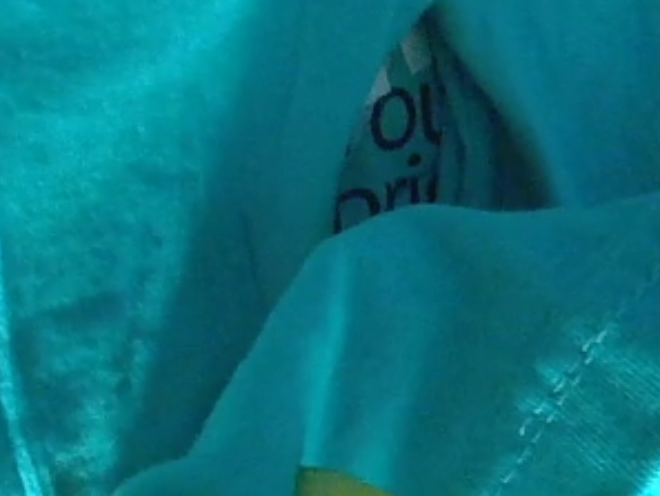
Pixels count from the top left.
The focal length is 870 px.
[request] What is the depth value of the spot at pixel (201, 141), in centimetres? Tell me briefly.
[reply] That's 16.2 centimetres.
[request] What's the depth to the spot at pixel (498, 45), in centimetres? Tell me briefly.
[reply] Maybe 19.4 centimetres.
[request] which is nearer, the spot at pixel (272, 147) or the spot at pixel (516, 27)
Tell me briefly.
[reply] The spot at pixel (272, 147) is in front.
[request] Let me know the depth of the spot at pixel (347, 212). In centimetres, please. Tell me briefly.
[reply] Maybe 18.7 centimetres.
